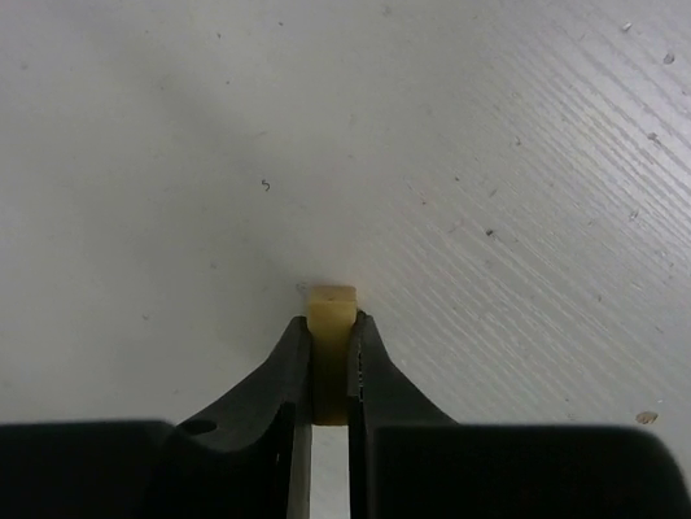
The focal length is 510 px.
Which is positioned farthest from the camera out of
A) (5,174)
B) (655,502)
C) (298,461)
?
(5,174)

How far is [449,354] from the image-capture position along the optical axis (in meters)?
0.149

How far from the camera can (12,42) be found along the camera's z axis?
149 mm

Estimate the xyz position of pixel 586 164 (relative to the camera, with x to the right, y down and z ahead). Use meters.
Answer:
(0.064, -0.025, 0.135)

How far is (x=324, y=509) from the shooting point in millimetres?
164

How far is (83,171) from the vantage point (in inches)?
6.05

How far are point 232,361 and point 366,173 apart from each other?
70 millimetres

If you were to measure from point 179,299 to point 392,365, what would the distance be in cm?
8.1

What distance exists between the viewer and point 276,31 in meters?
0.139

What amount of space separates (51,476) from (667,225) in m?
0.148

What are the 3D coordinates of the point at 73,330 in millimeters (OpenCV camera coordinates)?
(-87, 23, 164)

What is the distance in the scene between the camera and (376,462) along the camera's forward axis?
0.042 meters

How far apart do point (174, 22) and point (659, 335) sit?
0.527ft

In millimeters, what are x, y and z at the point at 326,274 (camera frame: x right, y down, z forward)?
(-6, 4, 150)

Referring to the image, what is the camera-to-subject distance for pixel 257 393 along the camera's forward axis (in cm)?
9.0

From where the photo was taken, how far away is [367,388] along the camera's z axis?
91 mm

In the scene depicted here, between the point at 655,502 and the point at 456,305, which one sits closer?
the point at 655,502

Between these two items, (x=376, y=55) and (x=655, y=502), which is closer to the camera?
(x=655, y=502)

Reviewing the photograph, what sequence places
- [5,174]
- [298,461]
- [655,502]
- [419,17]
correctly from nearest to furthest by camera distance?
[655,502] → [298,461] → [419,17] → [5,174]

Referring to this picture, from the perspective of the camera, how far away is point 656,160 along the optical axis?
13.2 centimetres

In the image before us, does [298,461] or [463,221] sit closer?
[298,461]

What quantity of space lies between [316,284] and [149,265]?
0.052 meters

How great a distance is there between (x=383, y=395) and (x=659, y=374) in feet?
0.326
